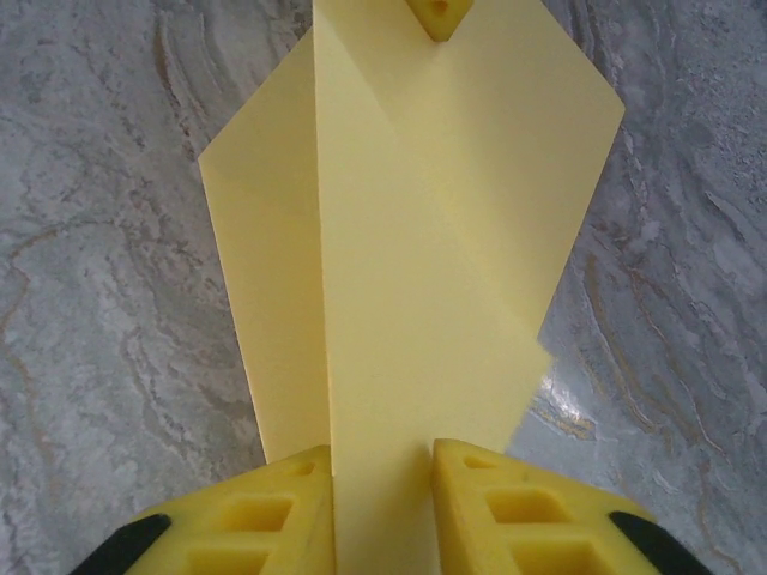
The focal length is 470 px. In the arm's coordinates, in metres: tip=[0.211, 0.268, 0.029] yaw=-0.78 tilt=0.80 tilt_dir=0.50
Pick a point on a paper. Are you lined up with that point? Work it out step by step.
Paper: at (400, 185)
Going straight down, the gripper lands at: (390, 465)
Error right in the picture ≈ 0.002 m
Error up in the picture ≈ 0.060 m
Picture right, in the arm's axes = (cos(yaw), sin(yaw)) = (cos(-0.78), sin(-0.78)) = (0.711, -0.703)
Picture up, in the arm's axes = (-sin(yaw), cos(yaw)) = (0.703, 0.711)
Move = error right × picture right + error up × picture up = 0.002 × (0.711, -0.703) + 0.060 × (0.703, 0.711) = (0.044, 0.041) m
Target = tip + move = (0.211, 0.268) + (0.044, 0.041) = (0.255, 0.309) m
Distance to move = √(0.044² + 0.041²) = 0.060 m
Lined up (within 0.02 m)? 0.060 ≥ 0.02, so no
